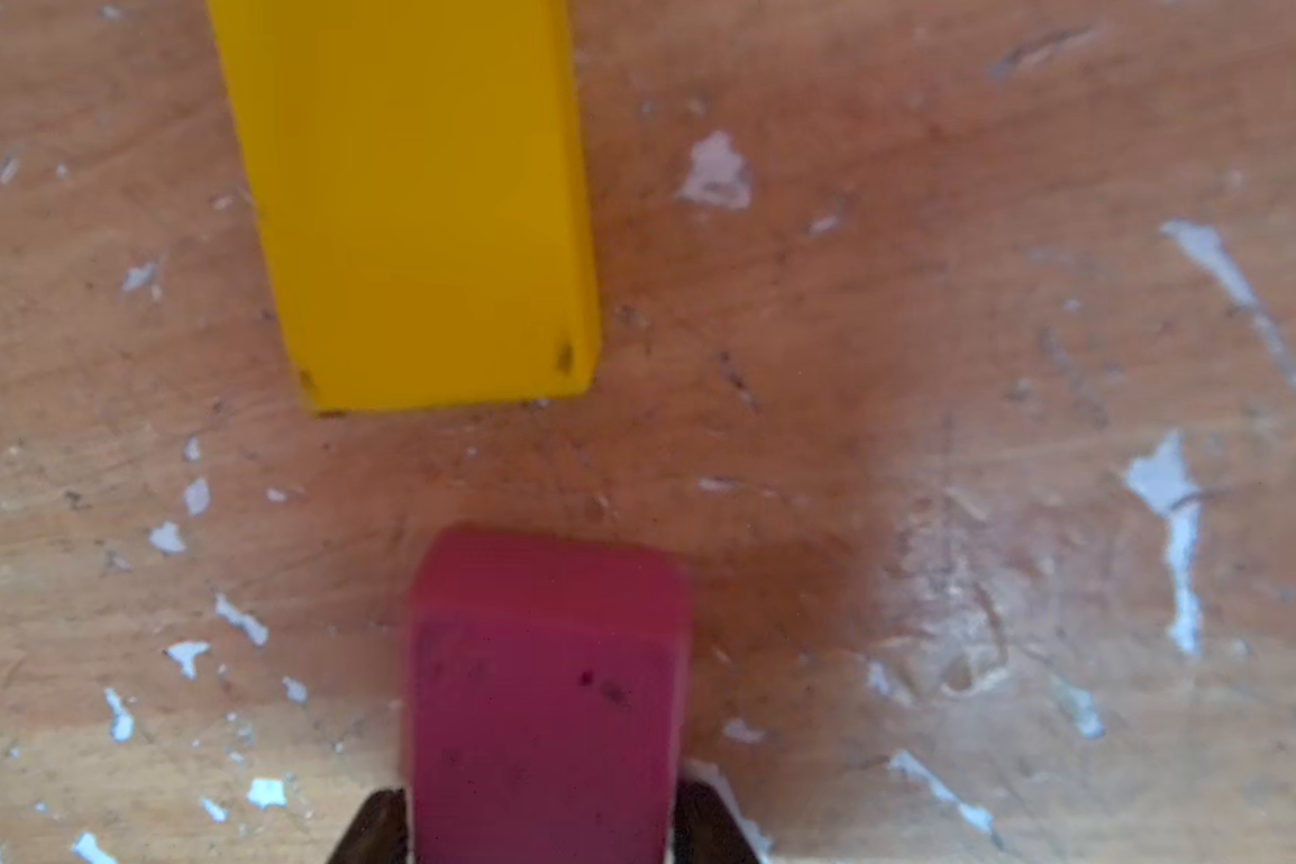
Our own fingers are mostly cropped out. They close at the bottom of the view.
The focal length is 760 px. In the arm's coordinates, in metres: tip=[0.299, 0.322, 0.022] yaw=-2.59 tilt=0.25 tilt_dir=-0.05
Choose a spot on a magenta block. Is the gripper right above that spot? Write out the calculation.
Magenta block: at (544, 676)
Going straight down, the gripper lands at: (551, 831)
Gap right in the image: about 0.001 m
Gap up in the image: about 0.029 m
Image right, in the arm's axes = (cos(yaw), sin(yaw)) = (cos(-2.59), sin(-2.59)) = (-0.852, -0.524)
Image up, in the arm's axes = (-sin(yaw), cos(yaw)) = (0.524, -0.852)
Move = gap right * image right + gap up * image up = 0.001 * (-0.852, -0.524) + 0.029 * (0.524, -0.852) = (0.014, -0.025) m
Target = tip + move = (0.299, 0.322) + (0.014, -0.025) = (0.313, 0.297) m
Distance to move = sqrt(0.014^2 + (-0.025)^2) = 0.029 m
Lined up (within 0.02 m)? 0.029 >= 0.02, so no
